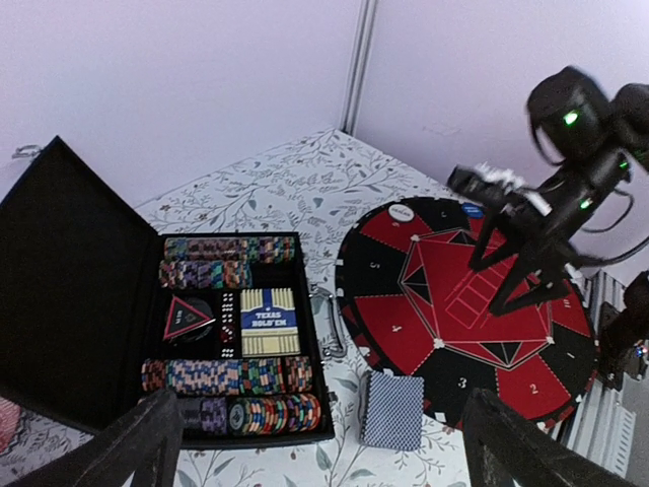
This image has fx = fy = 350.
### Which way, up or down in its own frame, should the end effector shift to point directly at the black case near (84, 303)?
down

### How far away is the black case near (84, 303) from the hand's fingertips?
approx. 32.4 cm

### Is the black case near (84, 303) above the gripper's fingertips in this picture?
yes

